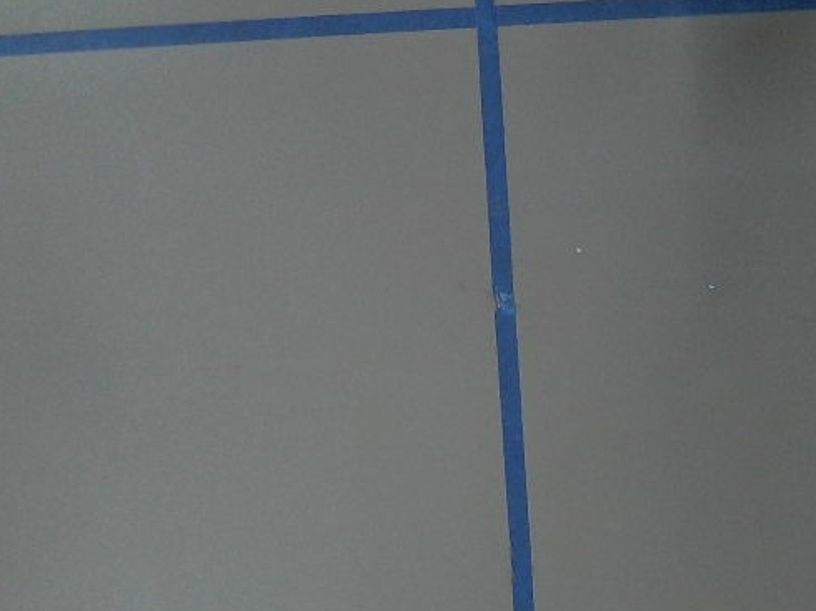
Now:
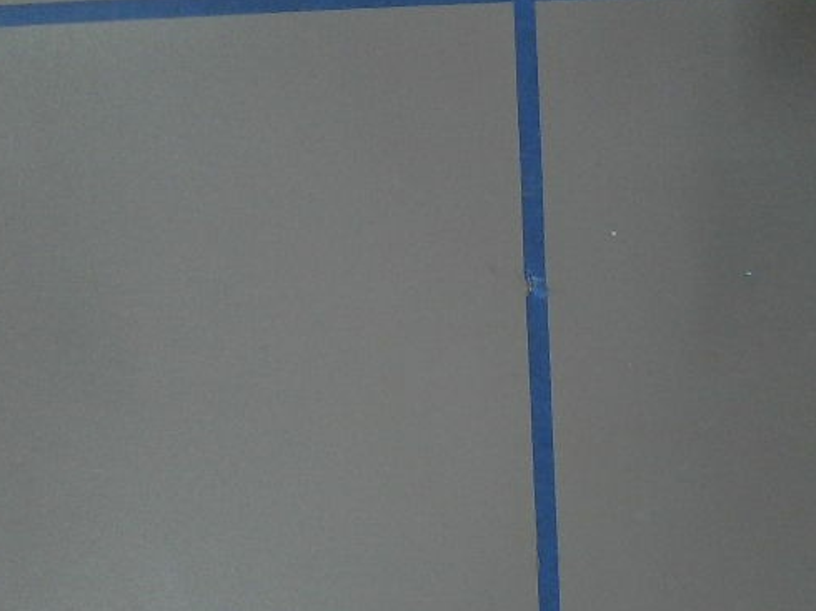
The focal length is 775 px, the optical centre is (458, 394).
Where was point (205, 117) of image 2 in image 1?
[178, 143]
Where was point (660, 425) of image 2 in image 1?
[628, 436]
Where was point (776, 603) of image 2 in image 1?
[745, 608]
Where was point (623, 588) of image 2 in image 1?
[595, 596]
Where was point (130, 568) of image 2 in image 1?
[110, 587]
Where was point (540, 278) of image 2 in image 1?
[508, 295]
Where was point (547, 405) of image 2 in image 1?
[517, 418]
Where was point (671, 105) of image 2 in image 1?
[632, 126]
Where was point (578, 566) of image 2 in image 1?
[551, 576]
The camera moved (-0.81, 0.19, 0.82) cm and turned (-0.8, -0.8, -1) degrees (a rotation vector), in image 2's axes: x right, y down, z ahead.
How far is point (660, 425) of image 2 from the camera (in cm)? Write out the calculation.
Match in image 1: (628, 436)
Lens distortion: small
With the camera's turn undone = (628, 436) rotated by (0.8, 0.8, 1) degrees = (639, 428)
Parallax in x = 639 - 660 = -21 px
Pixels from centre = 639 - 458 = 181 px
Depth = (focal length * move right - pixels from centre * move ahead) / parallax = (775 * (-0.81) - 181 * 0.82) / (-21) = (-627.75 - 148.42) / (-21) = -776.17 / (-21) = 37.0 cm
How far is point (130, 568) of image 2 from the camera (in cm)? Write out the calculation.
Match in image 1: (110, 587)
Lens distortion: small
With the camera's turn undone = (110, 587) rotated by (0.8, 0.8, 1) degrees = (121, 568)
Parallax in x = 121 - 130 = -9 px, too small to triangulate
Estimated depth: about 36.3 cm
